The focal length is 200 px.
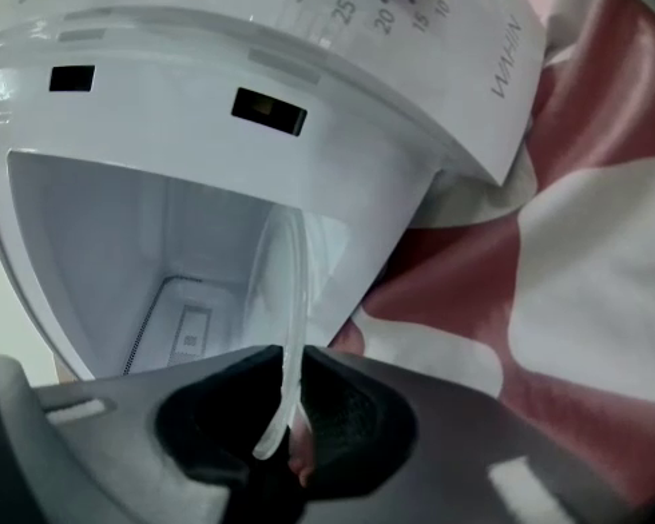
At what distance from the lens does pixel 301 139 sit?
6.6cm

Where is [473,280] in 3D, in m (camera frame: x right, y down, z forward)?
(0.071, 0.009, 0.090)

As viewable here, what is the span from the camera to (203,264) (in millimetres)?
382

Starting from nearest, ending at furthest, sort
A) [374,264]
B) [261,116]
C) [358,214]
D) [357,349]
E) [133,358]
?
[261,116] → [358,214] → [374,264] → [357,349] → [133,358]

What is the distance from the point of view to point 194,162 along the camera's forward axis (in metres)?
0.06

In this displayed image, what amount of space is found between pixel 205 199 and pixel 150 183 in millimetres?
98

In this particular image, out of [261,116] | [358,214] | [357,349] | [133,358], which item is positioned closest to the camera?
[261,116]

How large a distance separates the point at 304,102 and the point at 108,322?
347mm

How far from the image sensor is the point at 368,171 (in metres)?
0.08

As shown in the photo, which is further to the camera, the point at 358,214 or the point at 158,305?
the point at 158,305

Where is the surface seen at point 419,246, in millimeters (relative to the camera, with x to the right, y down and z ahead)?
(53, -8, 116)

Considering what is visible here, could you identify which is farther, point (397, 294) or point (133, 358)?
point (133, 358)

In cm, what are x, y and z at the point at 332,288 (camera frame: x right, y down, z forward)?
(0.3, 1.6, 12.3)

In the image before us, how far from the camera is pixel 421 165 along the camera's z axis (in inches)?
3.47

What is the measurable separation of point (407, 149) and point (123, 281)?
1.251ft

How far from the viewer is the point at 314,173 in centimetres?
7.6

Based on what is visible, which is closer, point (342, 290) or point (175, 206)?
point (342, 290)

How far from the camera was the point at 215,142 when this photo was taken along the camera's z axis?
57 millimetres

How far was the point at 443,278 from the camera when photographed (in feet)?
0.34

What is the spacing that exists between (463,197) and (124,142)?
0.496 feet

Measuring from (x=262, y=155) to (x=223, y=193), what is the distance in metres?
0.30

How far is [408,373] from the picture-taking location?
76 millimetres

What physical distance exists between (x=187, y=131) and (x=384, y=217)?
0.09 m
